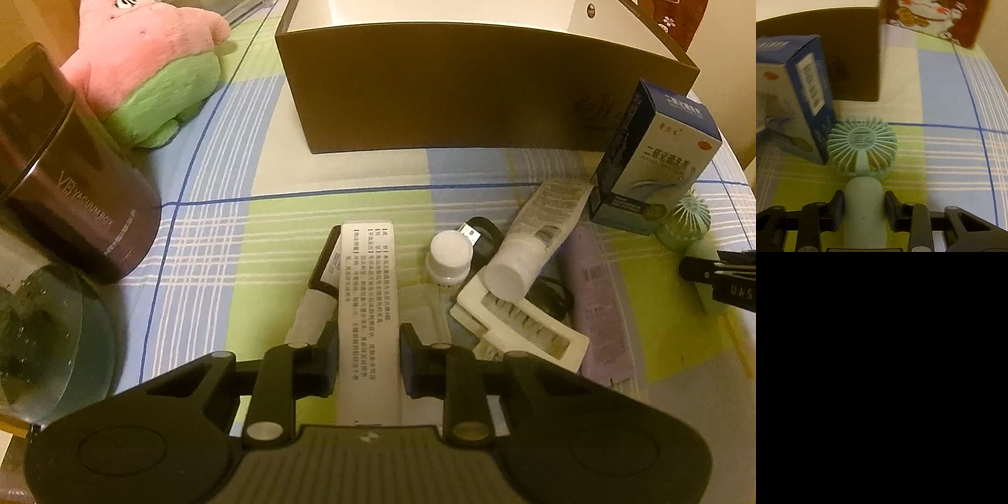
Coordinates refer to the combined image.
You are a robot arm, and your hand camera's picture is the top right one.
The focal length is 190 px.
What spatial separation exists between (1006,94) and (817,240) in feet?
1.06

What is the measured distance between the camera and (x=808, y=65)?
4.57 inches

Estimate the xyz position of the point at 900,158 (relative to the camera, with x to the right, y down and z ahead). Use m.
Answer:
(0.019, 0.032, 0.191)

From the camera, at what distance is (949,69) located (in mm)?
290

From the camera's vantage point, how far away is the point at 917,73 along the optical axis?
0.907ft

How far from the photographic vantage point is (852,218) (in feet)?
0.35

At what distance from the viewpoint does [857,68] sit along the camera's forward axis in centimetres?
19.6

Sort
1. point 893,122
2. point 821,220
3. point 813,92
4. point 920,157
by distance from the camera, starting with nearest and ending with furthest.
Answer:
1. point 821,220
2. point 813,92
3. point 920,157
4. point 893,122

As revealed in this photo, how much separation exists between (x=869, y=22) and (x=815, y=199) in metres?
0.17

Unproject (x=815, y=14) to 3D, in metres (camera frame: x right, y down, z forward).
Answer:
(-0.056, -0.102, 0.144)

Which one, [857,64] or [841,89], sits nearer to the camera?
[857,64]

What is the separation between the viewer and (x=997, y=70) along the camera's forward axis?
2.096 feet

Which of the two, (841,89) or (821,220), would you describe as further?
(841,89)

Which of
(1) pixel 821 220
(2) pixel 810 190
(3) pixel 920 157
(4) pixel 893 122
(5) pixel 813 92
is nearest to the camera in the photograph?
(1) pixel 821 220

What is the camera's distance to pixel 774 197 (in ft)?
0.52

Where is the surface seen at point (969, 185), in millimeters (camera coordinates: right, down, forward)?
(90, 58, 173)

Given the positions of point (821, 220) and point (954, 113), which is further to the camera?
point (954, 113)

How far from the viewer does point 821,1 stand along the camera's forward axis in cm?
33.0

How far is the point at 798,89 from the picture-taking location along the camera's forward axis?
11.4cm

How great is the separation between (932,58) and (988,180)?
21.5cm

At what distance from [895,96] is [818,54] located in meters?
0.14

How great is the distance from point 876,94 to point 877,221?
0.15m

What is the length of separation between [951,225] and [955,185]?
112mm
